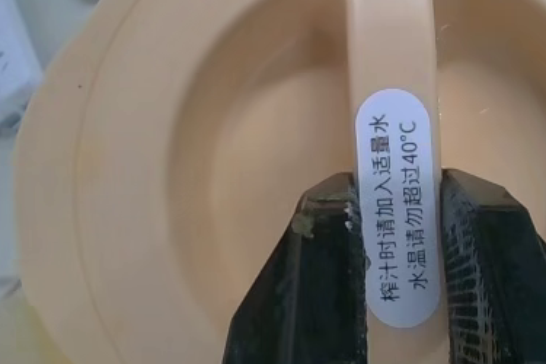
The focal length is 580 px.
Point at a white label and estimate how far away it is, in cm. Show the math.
Pixel: (392, 121)
Endpoints: (393, 89), (403, 326)
Size in pixels = sqrt((403 - 393)**2 + (326 - 89)**2) = 237 px
Real size ~ 4.1 cm
Depth = focal length * real size / size in pixels = 580 * 4.1 / 237 = 10.0 cm
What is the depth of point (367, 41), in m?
0.106
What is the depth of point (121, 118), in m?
0.107
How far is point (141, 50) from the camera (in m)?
0.109
